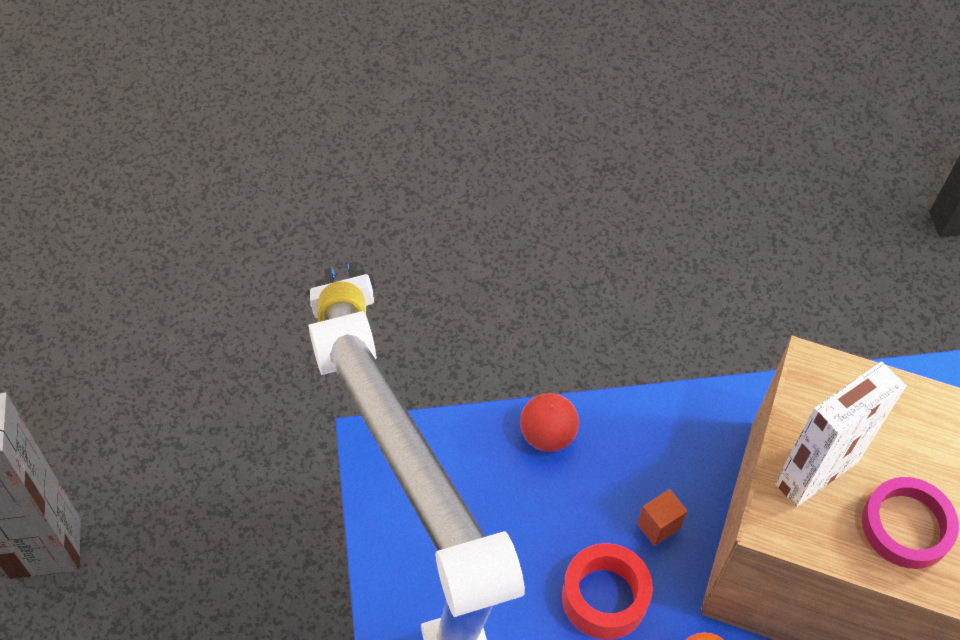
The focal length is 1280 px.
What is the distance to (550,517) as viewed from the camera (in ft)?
5.619

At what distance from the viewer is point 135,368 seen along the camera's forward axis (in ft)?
8.962

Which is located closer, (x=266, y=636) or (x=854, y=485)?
(x=854, y=485)

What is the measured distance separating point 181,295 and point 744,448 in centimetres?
149.3

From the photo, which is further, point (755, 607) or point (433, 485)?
point (755, 607)

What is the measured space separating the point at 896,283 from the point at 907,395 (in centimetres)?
142.3

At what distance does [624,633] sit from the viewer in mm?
1618

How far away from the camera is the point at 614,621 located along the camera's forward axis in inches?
62.54

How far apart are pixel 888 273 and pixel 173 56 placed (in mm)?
1814

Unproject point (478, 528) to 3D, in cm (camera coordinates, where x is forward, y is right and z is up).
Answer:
(119.3, -0.1, -19.4)

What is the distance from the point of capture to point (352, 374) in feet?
4.648

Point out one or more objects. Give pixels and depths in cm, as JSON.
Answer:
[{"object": "block", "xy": [662, 517], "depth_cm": 165.3}, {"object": "box", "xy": [839, 433], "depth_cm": 131.9}]

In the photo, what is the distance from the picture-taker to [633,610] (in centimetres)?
159.7

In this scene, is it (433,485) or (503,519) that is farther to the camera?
(503,519)

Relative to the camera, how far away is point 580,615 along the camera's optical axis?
5.222ft

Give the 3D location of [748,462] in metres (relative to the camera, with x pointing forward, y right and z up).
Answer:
(1.641, 0.344, -0.183)

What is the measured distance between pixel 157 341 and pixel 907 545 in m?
1.782

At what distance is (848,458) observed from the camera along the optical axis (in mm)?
1450
